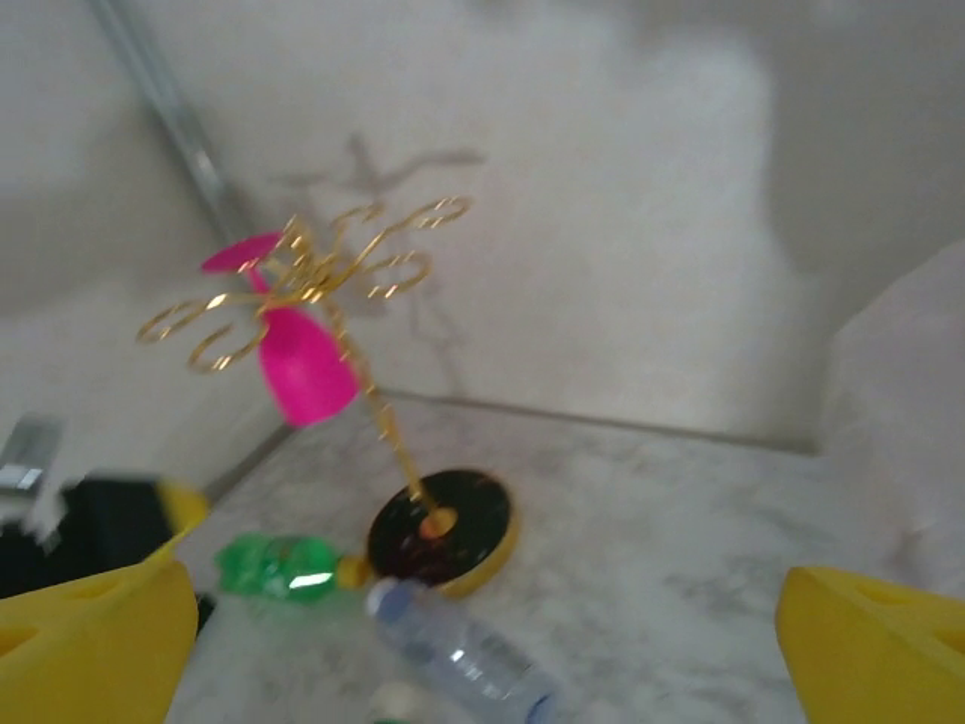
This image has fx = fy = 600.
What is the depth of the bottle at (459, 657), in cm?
45.2
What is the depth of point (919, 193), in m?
0.39
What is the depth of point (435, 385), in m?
0.80
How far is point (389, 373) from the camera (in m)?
0.83
